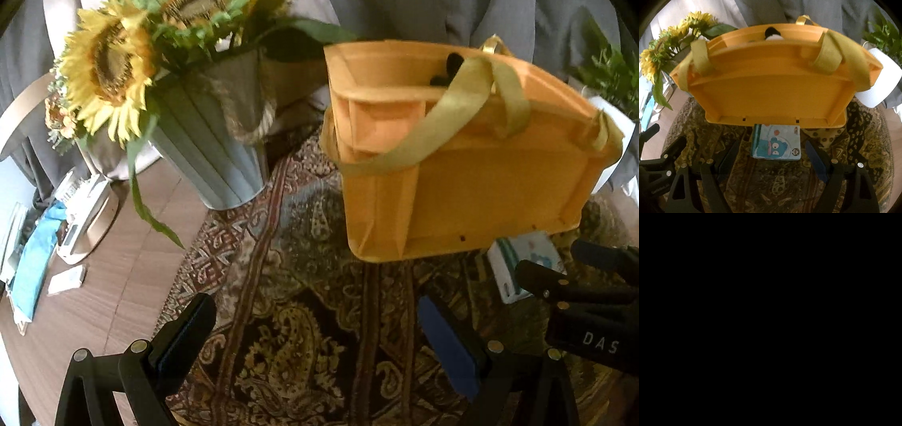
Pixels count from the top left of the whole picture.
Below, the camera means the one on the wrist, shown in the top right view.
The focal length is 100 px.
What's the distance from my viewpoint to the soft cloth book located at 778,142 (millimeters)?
136
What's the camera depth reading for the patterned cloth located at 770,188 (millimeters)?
120
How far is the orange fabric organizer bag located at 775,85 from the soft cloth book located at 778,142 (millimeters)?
77
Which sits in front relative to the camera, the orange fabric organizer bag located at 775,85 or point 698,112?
orange fabric organizer bag located at 775,85
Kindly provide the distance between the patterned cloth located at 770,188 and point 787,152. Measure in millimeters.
65
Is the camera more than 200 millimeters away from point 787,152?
nope
